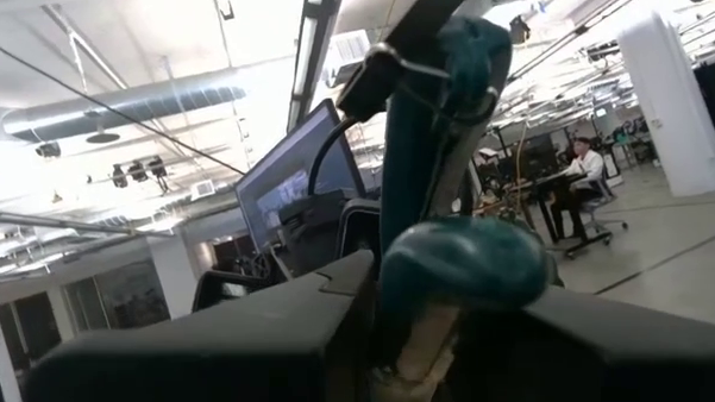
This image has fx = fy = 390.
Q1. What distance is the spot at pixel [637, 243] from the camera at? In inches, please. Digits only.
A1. 154.6

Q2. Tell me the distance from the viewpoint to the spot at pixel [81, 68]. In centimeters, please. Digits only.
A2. 319.3

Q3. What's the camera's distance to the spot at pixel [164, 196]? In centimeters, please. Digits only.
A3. 476.2

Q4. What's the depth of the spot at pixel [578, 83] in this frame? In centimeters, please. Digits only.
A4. 520.2

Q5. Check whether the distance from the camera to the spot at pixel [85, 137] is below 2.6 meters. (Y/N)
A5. N

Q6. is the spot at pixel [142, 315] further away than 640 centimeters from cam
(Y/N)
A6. N

